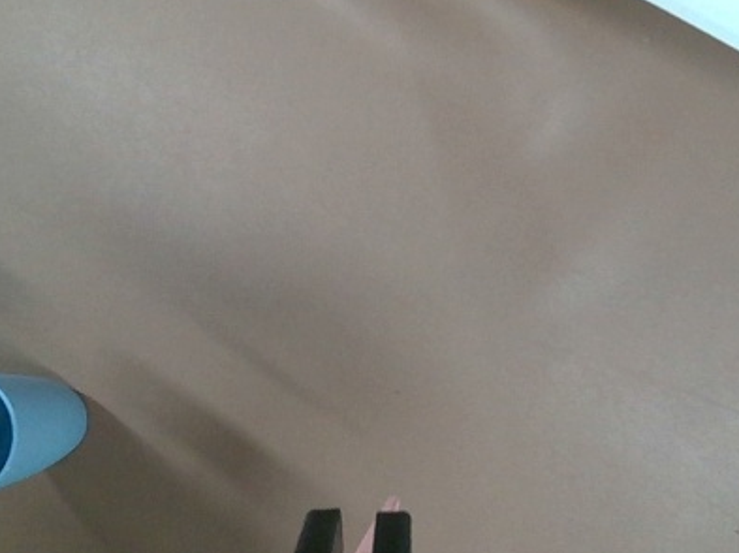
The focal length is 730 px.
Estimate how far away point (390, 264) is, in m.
0.52
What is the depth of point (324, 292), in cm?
52.6
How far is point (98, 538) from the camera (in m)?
0.53
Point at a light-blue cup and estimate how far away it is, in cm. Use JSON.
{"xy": [36, 420], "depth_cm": 46.5}
